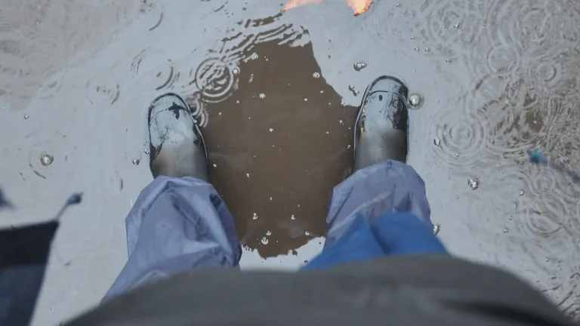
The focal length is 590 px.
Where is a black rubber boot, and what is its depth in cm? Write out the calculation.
Location: (381, 123)
Edges: (372, 164), (391, 77)
Size in the image = sqrt((391 - 372)^2 + (164 - 77)^2) = 89 px
Real size: about 17.0 cm
Distance = focal length * real size / size in the image = 590 * 17.0 / 89 = 112.7 cm
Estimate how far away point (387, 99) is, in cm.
112.2
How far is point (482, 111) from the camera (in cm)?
113.2
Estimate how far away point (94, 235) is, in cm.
113.4
